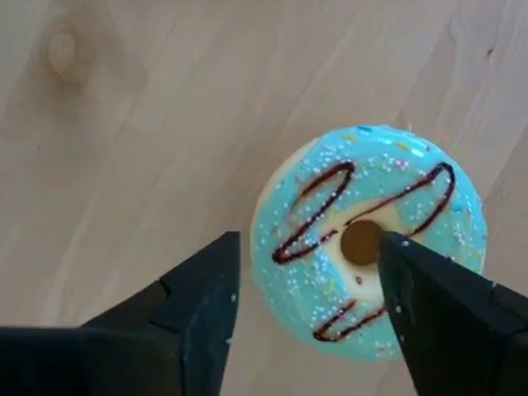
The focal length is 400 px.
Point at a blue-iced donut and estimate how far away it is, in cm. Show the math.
Pixel: (371, 174)
Edges: (279, 319), (446, 155)
Size in pixels = √((446 - 279)² + (319 - 155)²) = 234 px
Actual size ≈ 8.0 cm
Depth = focal length · actual size / size in pixels = 400 · 8.0 / 234 = 13.7 cm
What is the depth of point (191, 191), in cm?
16.4
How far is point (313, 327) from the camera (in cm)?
13.8
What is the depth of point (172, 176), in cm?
16.4
